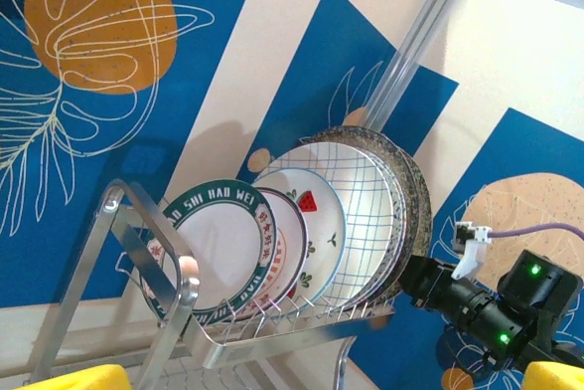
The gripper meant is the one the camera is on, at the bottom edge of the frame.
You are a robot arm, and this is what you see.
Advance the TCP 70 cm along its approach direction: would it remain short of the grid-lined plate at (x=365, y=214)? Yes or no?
no
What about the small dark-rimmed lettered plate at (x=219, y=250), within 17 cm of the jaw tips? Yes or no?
no
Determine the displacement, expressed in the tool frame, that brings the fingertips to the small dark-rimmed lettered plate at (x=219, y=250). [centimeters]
11.8 cm left; 13.4 cm down; 32.7 cm forward
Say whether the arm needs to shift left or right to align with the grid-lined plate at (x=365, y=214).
right
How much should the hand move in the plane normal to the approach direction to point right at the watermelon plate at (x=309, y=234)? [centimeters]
1.6 cm left; 14.2 cm down
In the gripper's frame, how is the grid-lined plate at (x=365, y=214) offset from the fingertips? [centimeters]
5.7 cm right; 12.0 cm down; 40.1 cm forward
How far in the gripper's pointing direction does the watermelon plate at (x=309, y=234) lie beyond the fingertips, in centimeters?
38.9 cm
